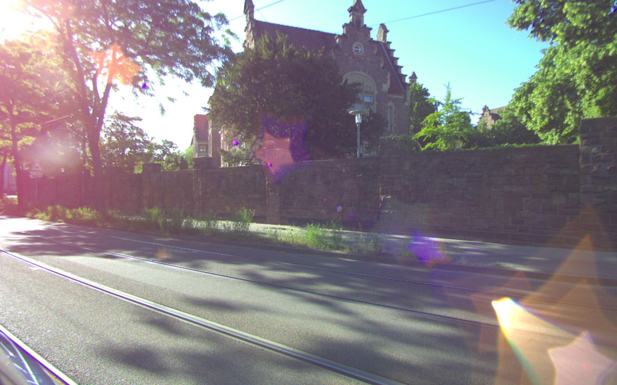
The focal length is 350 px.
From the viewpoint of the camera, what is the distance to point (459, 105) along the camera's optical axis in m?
43.9

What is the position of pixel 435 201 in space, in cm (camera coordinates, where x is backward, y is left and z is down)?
(-978, -347, 24)

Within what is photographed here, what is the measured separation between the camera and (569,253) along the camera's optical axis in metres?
7.48

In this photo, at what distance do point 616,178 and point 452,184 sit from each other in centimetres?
329

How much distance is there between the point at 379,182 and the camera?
10.8 m

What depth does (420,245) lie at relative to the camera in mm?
8342

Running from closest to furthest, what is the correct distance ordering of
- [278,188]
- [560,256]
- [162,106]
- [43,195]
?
[560,256] → [278,188] → [162,106] → [43,195]

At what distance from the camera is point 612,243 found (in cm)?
748

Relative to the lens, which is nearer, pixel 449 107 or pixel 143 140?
pixel 449 107

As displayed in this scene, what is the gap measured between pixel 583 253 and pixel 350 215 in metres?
5.94

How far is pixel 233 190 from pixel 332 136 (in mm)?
6246

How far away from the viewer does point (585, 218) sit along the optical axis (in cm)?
771

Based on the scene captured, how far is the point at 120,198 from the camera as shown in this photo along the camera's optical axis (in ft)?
69.8

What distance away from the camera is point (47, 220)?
18.2 m

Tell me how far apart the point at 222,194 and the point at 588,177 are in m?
12.4

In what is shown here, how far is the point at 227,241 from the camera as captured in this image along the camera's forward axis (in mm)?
9876

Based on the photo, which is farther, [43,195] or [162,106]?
[43,195]

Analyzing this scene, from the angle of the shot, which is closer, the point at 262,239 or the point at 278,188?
the point at 262,239

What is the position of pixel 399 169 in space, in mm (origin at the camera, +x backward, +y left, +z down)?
(-10258, -2634, -653)

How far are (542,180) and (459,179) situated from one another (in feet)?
5.93

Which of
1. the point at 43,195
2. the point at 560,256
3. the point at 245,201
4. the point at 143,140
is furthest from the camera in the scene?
the point at 143,140

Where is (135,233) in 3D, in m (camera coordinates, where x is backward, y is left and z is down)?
(-12.59, 6.16, 1.41)

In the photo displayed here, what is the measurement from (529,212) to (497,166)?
49.6 inches
